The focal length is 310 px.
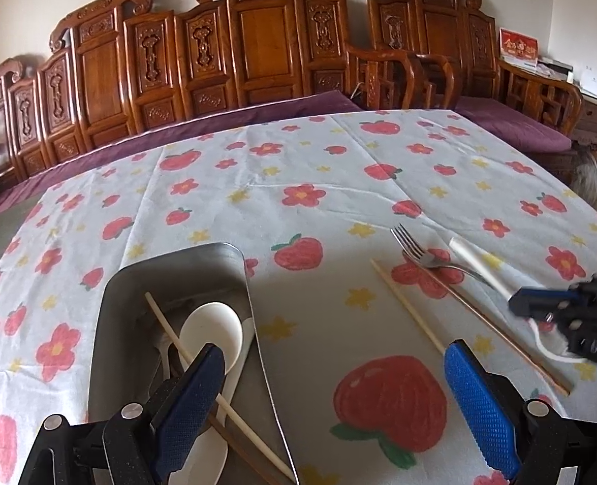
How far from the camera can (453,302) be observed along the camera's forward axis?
0.244m

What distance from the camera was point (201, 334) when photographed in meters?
0.218

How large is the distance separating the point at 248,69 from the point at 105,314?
1169 mm

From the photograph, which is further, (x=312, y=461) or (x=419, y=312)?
(x=419, y=312)

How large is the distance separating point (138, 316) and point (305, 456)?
188 mm

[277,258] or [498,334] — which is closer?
[498,334]

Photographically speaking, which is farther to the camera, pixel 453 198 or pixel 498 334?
pixel 453 198

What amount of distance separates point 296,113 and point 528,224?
849 mm

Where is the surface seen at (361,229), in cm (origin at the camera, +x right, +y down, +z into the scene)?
(6.7, -1.4, 33.1)

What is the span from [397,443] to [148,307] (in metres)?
0.236

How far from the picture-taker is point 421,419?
0.568ft

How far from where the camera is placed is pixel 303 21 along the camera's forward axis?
1041mm

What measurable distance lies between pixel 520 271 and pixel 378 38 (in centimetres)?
125.2

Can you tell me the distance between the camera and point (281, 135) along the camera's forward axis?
1.843 ft

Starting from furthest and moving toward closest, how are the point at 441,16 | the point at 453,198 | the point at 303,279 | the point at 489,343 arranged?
the point at 441,16
the point at 453,198
the point at 303,279
the point at 489,343

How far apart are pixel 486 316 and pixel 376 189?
0.218 m

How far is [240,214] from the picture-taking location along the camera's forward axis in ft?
1.218

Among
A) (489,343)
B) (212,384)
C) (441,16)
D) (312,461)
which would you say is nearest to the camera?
(212,384)

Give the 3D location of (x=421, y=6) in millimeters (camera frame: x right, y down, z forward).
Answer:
(513, -1093, 1038)

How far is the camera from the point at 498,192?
0.376 m

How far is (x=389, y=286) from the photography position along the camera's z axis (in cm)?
26.5

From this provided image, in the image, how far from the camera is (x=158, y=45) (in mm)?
992

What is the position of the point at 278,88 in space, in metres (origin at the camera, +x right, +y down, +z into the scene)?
(-0.094, -0.623, 1.159)
